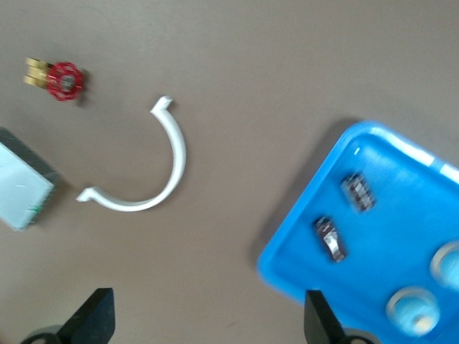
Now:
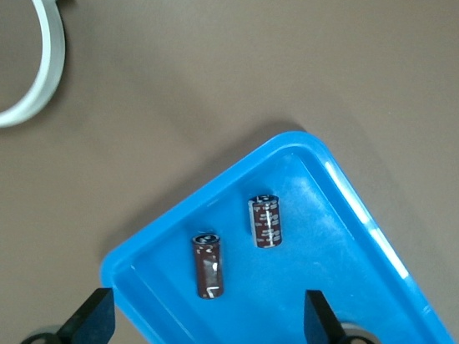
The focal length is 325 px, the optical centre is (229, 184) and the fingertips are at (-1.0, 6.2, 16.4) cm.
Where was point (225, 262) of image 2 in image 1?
[340, 232]
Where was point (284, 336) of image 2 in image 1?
[408, 269]
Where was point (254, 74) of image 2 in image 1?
[310, 97]
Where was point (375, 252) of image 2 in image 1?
[449, 181]
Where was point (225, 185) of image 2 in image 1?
[321, 180]
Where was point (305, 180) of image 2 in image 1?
[375, 152]
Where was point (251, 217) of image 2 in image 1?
[347, 194]
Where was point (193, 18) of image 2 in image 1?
[253, 81]
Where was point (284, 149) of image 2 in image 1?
[353, 138]
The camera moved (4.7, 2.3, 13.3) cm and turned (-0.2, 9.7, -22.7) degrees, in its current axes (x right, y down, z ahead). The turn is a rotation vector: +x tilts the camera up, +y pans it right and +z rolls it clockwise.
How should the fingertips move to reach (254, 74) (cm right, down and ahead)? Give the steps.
Match in image 1: (310, 97)
Lens distortion: small
With the camera's turn undone = (310, 97) rotated by (0.2, -9.7, 22.7) degrees = (281, 125)
Disparity in y = 125 - 74 = 51 px
Pixels from centre = 125 - 184 = -59 px
Depth = (focal length × move down - pixels from centre × move ahead) / disparity = (325 × 2.3 - (-59) × 13.3) / 51 = (747.5 - (-784.7)) / 51 = 1532.2 / 51 = 30.0 cm
Right of the camera = (x - centre x) × depth / focal length = (254 - 229) × 30.0 / 325 = 2.3 cm
Down from the camera = (y - centre y) × depth / focal length = (74 - 184) × 30.0 / 325 = -10.2 cm
From the fingertips = (right, down, depth) - fingertips = (2.3, -10.2, 30.0) - (-1.0, 6.2, 16.4) = (3.3, -16.4, 13.6) cm
If I closed now, would that point be between the fingertips? no
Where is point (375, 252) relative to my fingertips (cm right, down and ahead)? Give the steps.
Match in image 1: (449, 181)
Lens distortion: small, but the point shifts too little to triangulate reliably
Depth by eye ≈ 31.8 cm
Right of the camera = (x - centre x) × depth / focal length = (375 - 229) × 31.8 / 325 = 14.3 cm
Down from the camera = (y - centre y) × depth / focal length = (252 - 184) × 31.8 / 325 = 6.7 cm
From the fingertips = (right, down, depth) - fingertips = (14.3, 6.7, 31.8) - (-1.0, 6.2, 16.4) = (15.3, 0.5, 15.4) cm
If I closed now, would that point be between the fingertips? no
